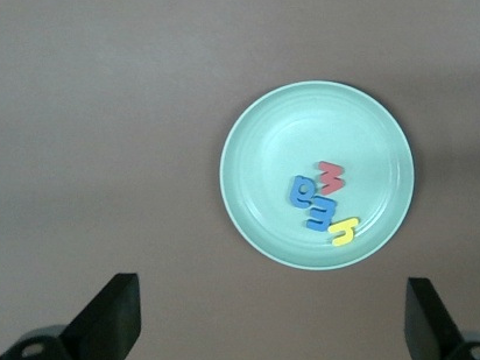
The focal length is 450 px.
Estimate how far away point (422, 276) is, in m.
0.501
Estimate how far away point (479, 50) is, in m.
0.465
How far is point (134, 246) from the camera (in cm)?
51.0
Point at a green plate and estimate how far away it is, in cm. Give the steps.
Pixel: (305, 124)
Edge pixels: (220, 175), (414, 175)
Span in pixels = 414 - 220 = 194 px
Physical span ≈ 19.9 cm
Distance from the camera = focal length × physical span / span in pixels = 450 × 19.9 / 194 = 46.2 cm
